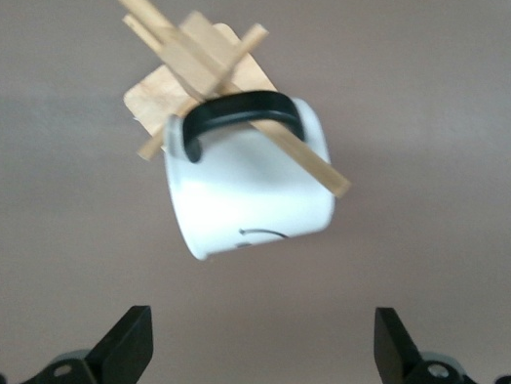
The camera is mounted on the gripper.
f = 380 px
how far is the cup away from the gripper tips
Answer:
Distance is 8.1 cm.
